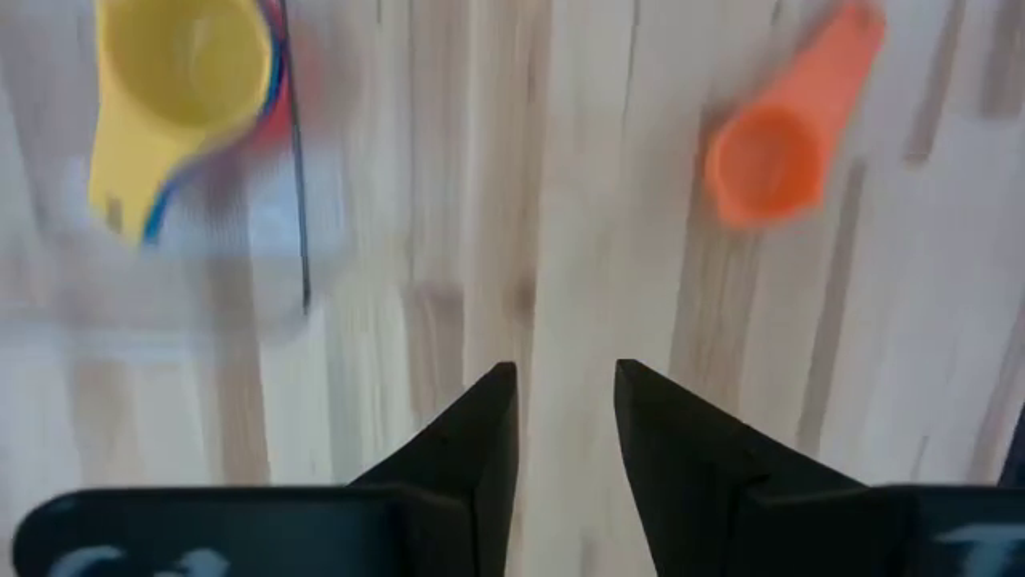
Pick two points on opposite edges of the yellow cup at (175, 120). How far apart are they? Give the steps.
Actual size: about 7.1 cm
Endpoints: (100, 117), (253, 124)
Size in the image = sqrt((253 - 100)^2 + (124 - 117)^2) = 153 px
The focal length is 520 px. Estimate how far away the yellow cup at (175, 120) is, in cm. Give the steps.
Depth = focal length * actual size / size in the image = 520 * 7.1 / 153 = 24.1 cm
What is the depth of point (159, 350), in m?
0.333
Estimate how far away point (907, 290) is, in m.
0.318
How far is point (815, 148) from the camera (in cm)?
27.4
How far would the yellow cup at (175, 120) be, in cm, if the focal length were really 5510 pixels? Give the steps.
Depth = focal length * actual size / size in the image = 5510 * 7.1 / 153 = 255.7 cm
